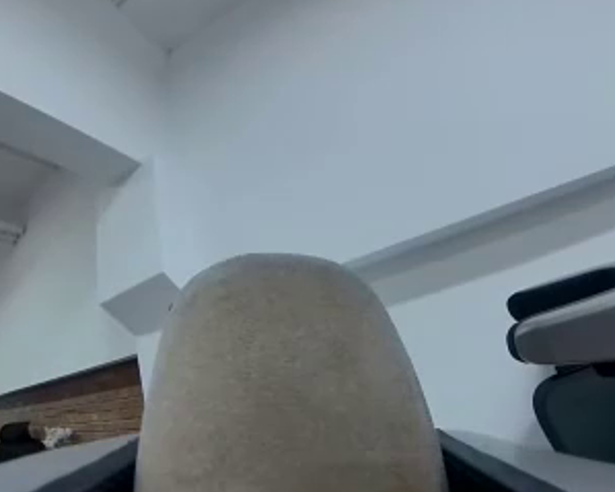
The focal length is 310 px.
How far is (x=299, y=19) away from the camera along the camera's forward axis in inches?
51.44

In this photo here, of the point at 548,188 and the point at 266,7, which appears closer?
the point at 548,188

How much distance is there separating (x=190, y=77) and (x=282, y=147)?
0.85m

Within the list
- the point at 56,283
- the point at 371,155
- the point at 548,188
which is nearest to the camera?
the point at 548,188

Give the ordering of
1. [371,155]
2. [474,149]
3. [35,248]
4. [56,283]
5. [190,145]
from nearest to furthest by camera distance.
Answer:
[474,149] → [371,155] → [190,145] → [56,283] → [35,248]

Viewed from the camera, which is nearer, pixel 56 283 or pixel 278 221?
pixel 278 221

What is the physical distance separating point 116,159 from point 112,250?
14.56 inches

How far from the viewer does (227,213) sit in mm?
1166

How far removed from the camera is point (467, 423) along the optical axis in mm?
794

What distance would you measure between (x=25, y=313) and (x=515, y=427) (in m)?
3.11

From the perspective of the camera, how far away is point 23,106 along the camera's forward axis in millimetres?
742

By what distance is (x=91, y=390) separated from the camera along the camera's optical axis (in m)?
1.55

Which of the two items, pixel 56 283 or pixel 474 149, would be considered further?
pixel 56 283

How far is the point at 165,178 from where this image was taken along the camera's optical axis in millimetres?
1179

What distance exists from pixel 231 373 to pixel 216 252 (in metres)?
1.12

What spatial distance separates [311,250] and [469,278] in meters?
0.51

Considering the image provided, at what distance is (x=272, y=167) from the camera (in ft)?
3.72

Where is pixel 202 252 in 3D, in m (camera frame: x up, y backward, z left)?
(-0.019, -1.168, 0.409)

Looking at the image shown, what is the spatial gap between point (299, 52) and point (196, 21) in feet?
2.80

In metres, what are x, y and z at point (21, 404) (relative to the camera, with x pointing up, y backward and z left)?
(-1.393, -1.961, 2.646)

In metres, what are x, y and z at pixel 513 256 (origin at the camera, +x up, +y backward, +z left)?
(-0.019, -0.874, -0.639)

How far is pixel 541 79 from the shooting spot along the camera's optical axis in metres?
0.81

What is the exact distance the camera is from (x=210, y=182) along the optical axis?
1245 millimetres
